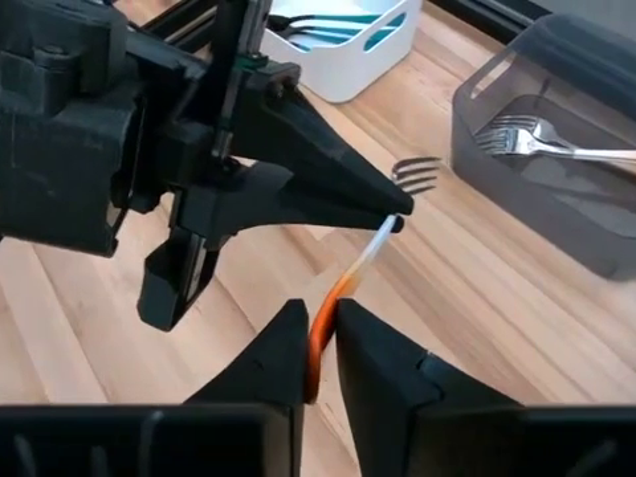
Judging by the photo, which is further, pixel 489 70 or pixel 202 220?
pixel 489 70

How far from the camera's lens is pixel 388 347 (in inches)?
3.11

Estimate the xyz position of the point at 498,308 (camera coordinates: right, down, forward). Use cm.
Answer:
(14.3, 5.5, 35.2)

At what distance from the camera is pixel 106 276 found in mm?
405

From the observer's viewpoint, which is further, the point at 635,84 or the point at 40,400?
the point at 635,84

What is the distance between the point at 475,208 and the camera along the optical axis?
1.289 ft

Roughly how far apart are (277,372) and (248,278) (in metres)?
0.326

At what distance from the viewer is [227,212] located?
0.562 ft

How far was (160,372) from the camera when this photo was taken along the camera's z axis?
0.359 metres

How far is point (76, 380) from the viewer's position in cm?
36.4

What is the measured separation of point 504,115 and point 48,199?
407 millimetres

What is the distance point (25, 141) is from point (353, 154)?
4.45 inches

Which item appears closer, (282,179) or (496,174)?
(282,179)

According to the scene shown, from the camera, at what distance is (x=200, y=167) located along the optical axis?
161 millimetres

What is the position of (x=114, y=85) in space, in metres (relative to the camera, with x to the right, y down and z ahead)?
(-0.059, -0.044, 0.120)

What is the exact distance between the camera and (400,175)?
415 mm

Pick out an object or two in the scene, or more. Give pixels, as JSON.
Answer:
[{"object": "fork", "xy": [375, 239]}]

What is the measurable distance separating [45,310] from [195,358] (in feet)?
0.548
